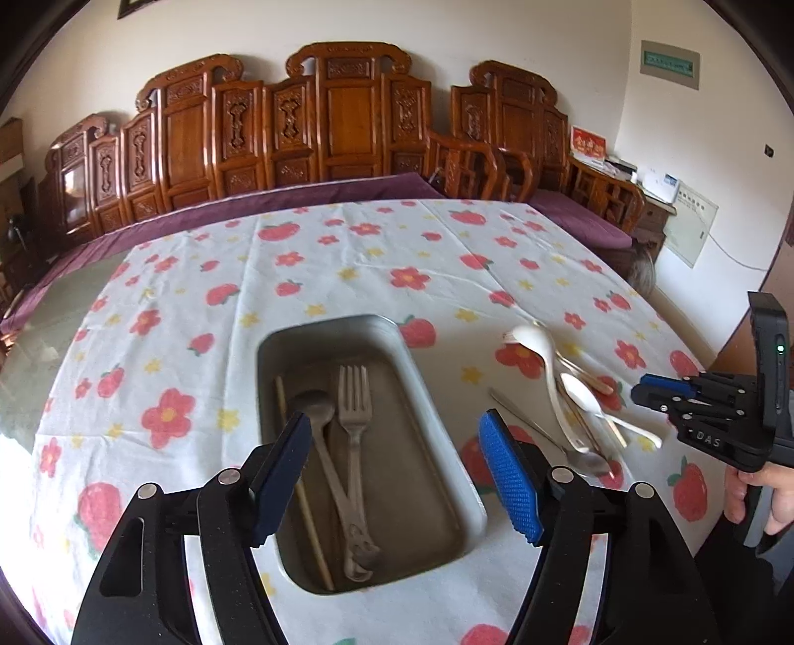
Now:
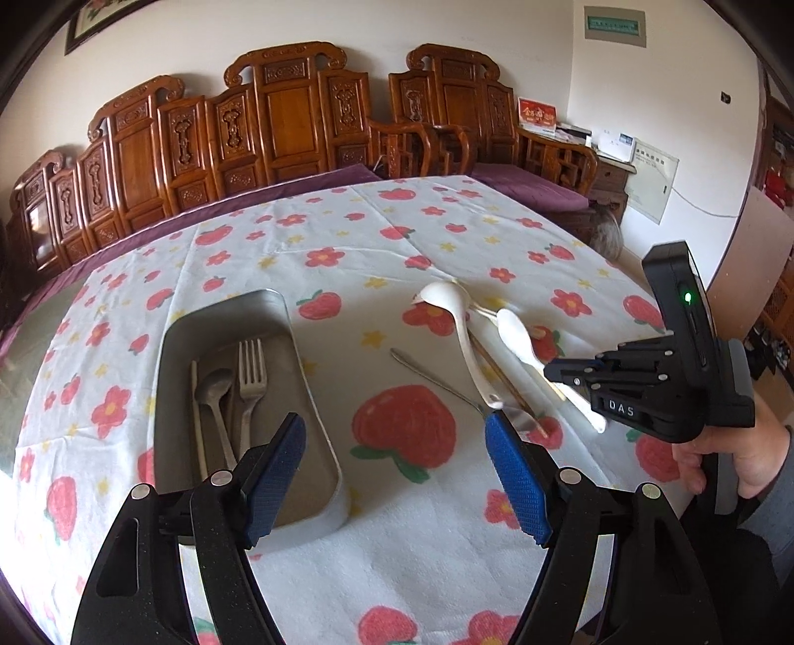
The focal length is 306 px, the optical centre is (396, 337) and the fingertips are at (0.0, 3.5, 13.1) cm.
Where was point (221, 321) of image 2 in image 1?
[318, 340]
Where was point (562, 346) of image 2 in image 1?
[624, 397]
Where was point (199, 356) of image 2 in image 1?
[284, 371]
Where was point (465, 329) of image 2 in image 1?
[552, 375]
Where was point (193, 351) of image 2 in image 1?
[279, 366]
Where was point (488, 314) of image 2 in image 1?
[566, 361]
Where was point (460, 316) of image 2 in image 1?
[550, 361]
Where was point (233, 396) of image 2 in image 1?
[334, 422]
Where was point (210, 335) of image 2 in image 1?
[301, 352]
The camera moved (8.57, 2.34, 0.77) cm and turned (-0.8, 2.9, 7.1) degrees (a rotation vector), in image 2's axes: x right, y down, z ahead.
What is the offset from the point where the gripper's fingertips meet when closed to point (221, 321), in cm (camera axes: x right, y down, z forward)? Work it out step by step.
In image 1: (318, 340)
Lens distortion: too large to triangulate
Estimated depth ~ 25.9 cm
Right of the camera ~ -16.8 cm
Down from the camera ~ -1.5 cm
From the fingertips = (right, down, depth) - fingertips = (-16.8, -1.5, 25.9) - (0.0, 3.5, 13.1) = (-16.8, -5.0, 12.8) cm
Would the fingertips close on that exact spot? no
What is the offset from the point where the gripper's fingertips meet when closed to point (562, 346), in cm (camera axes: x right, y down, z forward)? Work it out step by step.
In image 1: (624, 397)
Lens distortion: too large to triangulate
Estimated depth ~ 28.7 cm
Right of the camera ~ 17.4 cm
Down from the camera ~ 0.9 cm
From the fingertips = (right, down, depth) - fingertips = (17.4, 0.9, 28.7) - (0.0, 3.5, 13.1) = (17.4, -2.6, 15.6) cm
Would the fingertips close on that exact spot? no
